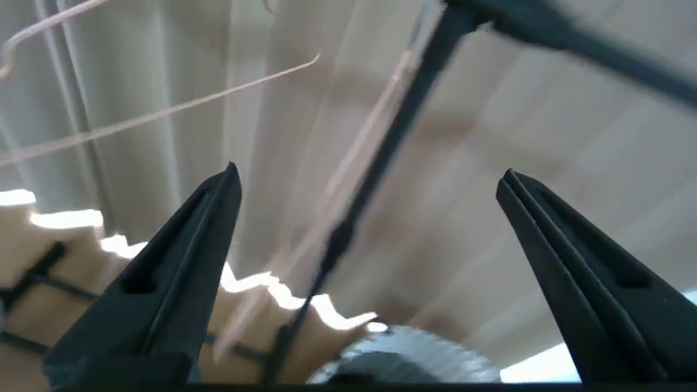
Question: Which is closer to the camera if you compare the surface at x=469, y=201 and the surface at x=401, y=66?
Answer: the surface at x=401, y=66

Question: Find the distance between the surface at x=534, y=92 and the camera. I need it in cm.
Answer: 58.6 cm

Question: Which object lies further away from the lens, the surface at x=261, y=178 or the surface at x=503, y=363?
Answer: the surface at x=503, y=363

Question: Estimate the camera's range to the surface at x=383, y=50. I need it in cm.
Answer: 54.5 cm

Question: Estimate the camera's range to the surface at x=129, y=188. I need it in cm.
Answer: 88.1 cm

